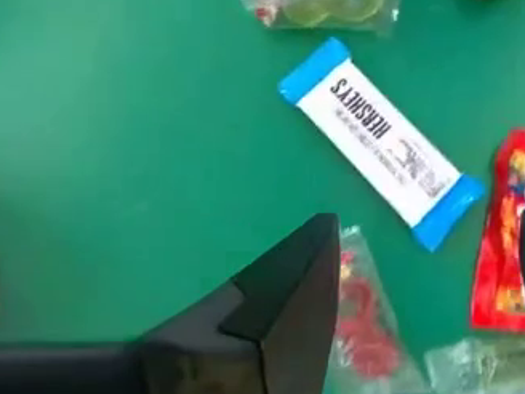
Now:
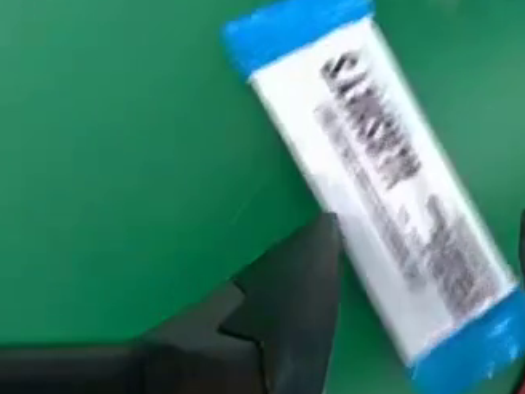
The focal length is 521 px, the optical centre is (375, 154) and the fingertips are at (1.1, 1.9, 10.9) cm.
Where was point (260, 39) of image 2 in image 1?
[296, 84]
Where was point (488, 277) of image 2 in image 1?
[444, 172]
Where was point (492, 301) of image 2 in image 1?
[449, 186]
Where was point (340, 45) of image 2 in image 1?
[336, 76]
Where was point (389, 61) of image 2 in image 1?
[363, 77]
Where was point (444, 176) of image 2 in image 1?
[406, 126]
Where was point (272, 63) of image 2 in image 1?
[306, 94]
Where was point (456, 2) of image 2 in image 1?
[391, 36]
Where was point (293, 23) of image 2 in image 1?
[311, 72]
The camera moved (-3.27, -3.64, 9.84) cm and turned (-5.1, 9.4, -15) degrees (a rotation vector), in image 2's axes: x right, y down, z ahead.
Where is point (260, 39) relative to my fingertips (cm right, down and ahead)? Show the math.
Match in image 1: (296, 84)
Lens distortion: small
Corrected for the turn = (296, 84) rotated by (5.1, -9.4, 15) degrees = (233, 2)
Disparity in y = 2 - 39 = -37 px
Pixels from centre = 2 - 154 = -152 px
Depth = (focal length × move down - pixels from centre × move ahead) / disparity = (521 × (-3.64) - (-152) × 9.84) / (-37) = (-1896.44 - (-1495.68)) / (-37) = -400.76 / (-37) = 10.8 cm
Right of the camera = (x - centre x) × depth / focal length = (260 - 375) × 10.8 / 521 = -2.4 cm
Down from the camera = (y - centre y) × depth / focal length = (39 - 154) × 10.8 / 521 = -2.4 cm
Offset = (right, down, depth) - fingertips = (-2.4, -2.4, 10.8) - (1.1, 1.9, 10.9) = (-3.5, -4.3, -0.1) cm
Would closing now pinch that exact spot? no
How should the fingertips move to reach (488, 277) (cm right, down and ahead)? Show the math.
Match in image 1: (444, 172)
Lens distortion: small
Corrected for the turn = (444, 172) rotated by (5.1, -9.4, 15) degrees = (358, 132)
Disparity in y = 132 - 277 = -145 px
Pixels from centre = 132 - 154 = -22 px
Depth = (focal length × move down - pixels from centre × move ahead) / disparity = (521 × (-3.64) - (-22) × 9.84) / (-145) = (-1896.44 - (-216.48)) / (-145) = -1679.96 / (-145) = 11.6 cm
Right of the camera = (x - centre x) × depth / focal length = (488 - 375) × 11.6 / 521 = 2.5 cm
Down from the camera = (y - centre y) × depth / focal length = (277 - 154) × 11.6 / 521 = 2.7 cm
Offset = (right, down, depth) - fingertips = (2.5, 2.7, 11.6) - (1.1, 1.9, 10.9) = (1.4, 0.8, 0.7) cm
Would closing now pinch that exact spot? maybe
